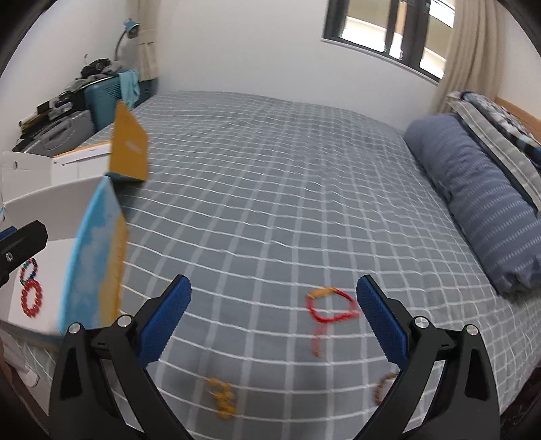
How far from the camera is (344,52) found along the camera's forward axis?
0.771m

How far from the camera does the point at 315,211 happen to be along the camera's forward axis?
1.396ft

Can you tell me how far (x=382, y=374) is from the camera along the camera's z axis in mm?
192

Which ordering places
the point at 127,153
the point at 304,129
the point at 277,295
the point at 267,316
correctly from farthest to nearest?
the point at 304,129 > the point at 127,153 > the point at 277,295 > the point at 267,316

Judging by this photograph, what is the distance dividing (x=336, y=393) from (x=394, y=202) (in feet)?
1.612

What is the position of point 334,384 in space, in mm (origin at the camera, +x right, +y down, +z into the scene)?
(69, 195, 184)

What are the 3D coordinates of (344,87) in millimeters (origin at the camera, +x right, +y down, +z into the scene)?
(363, -703, 902)

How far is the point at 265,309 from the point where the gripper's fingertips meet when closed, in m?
0.145

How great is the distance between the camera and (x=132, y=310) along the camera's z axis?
211mm

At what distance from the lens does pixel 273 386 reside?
0.588 ft

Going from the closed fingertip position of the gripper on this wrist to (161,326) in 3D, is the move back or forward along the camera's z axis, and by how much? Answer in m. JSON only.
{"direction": "back", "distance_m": 0.058}

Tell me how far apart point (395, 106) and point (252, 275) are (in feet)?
3.844

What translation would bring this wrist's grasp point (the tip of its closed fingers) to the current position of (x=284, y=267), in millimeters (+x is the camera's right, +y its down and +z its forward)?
(12, 34, 175)

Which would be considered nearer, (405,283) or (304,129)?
(405,283)

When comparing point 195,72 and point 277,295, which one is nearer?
point 277,295

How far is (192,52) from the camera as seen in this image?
0.837 metres

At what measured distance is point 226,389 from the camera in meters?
0.168

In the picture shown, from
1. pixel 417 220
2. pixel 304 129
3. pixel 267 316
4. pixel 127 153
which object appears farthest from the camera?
pixel 304 129

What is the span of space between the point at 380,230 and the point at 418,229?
0.130m

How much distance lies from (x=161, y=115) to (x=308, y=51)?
807 mm

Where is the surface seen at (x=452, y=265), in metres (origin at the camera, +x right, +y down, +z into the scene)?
(0.394, 0.101, 0.334)

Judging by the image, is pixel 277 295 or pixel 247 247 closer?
pixel 277 295

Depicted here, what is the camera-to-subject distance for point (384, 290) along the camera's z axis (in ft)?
0.950

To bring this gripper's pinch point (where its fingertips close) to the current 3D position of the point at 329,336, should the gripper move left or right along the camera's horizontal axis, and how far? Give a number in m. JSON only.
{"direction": "right", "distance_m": 0.067}

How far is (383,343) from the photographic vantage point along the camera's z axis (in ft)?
0.236

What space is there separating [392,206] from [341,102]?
768 millimetres

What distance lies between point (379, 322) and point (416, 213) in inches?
21.07
